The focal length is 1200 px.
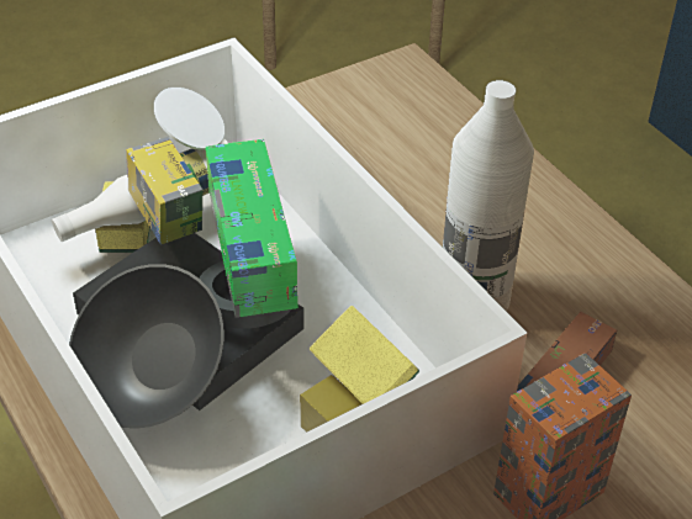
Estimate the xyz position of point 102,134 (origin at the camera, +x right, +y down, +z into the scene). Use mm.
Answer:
(-305, -156, 1511)

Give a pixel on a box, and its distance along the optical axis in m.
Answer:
[164,190], 1.345 m

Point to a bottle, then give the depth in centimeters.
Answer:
[489, 192], 128.3 centimeters

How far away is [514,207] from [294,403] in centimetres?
32.5

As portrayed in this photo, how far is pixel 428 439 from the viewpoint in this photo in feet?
3.972

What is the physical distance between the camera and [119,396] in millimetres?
1306

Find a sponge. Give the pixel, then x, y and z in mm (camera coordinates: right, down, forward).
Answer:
[363,356], at (18, 102, 1263)

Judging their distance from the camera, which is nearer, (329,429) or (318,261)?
(329,429)

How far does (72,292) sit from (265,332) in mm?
235

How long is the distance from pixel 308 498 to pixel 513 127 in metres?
0.436

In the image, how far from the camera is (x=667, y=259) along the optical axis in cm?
237.4

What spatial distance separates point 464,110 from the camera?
5.658ft

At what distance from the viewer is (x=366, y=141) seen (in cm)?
167.0

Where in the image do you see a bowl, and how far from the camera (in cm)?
[149,343], 133.1 cm

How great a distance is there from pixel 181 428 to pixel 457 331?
0.316 m

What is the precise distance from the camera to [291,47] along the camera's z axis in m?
2.874

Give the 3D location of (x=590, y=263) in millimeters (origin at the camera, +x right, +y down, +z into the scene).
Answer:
(306, 5, 1504)

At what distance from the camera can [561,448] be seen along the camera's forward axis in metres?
1.122

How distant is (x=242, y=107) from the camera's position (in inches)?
62.32

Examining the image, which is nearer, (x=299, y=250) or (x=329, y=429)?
(x=329, y=429)
